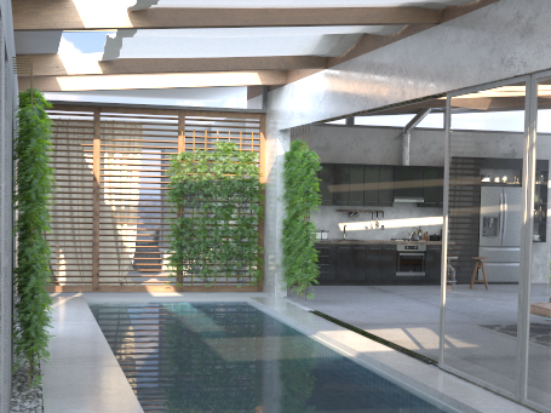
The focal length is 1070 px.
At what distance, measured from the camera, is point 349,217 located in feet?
68.0

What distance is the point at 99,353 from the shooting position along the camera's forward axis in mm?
11149

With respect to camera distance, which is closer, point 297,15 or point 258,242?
point 297,15

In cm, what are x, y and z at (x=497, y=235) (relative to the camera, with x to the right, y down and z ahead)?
(195, 25, 935)

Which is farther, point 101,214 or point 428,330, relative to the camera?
point 101,214

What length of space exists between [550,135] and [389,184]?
12.1 meters

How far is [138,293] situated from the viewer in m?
17.9

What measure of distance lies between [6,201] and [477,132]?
466cm

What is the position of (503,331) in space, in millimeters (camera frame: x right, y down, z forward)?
(1971, 1079, 9174)

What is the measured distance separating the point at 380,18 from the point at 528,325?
3.58m

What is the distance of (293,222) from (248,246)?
158 cm

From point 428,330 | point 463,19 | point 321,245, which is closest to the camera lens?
point 463,19

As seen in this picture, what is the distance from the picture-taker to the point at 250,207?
1834cm

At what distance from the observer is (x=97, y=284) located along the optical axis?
18040 millimetres

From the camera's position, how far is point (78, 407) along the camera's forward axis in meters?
8.33

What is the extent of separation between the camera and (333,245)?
2005 centimetres

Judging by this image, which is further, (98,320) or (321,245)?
(321,245)

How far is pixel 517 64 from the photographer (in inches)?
355

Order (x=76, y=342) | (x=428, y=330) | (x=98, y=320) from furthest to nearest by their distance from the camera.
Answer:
(x=98, y=320) → (x=428, y=330) → (x=76, y=342)

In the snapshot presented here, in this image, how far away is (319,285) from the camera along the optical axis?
20.0 meters

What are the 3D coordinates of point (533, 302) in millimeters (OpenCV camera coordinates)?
(2100, 778, 8628)

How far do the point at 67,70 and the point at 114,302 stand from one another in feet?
14.2

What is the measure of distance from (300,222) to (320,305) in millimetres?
1368
